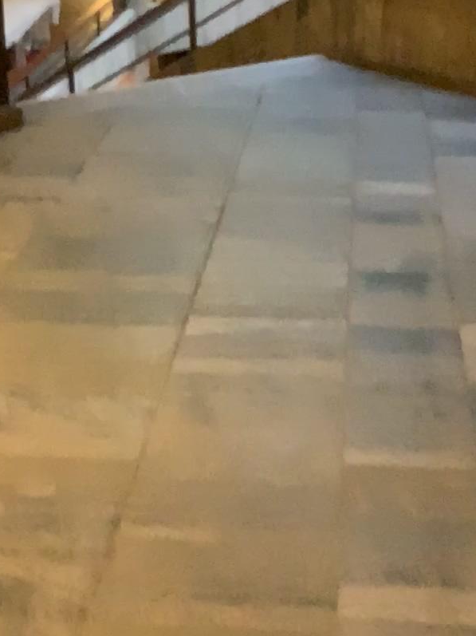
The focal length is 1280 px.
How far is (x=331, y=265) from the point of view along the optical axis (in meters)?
3.95

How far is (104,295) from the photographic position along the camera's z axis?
3.77 m

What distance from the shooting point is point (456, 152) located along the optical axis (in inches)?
191

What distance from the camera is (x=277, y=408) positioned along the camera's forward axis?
10.3 ft

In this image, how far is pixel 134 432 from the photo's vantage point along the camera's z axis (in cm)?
303

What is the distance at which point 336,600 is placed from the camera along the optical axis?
97.4 inches

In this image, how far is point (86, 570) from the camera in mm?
2567

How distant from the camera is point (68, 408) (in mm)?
3143

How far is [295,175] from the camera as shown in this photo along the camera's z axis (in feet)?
15.3
